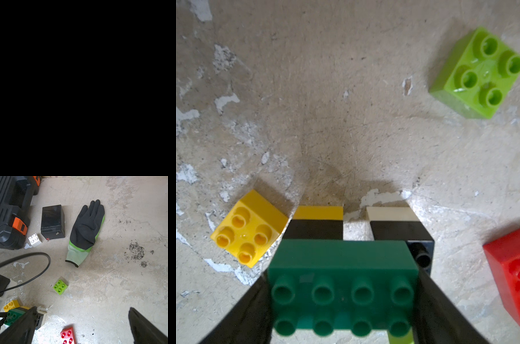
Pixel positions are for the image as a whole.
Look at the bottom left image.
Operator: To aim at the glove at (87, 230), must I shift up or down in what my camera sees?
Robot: up
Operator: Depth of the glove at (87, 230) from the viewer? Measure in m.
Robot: 0.319 metres
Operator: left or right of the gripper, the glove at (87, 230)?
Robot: right
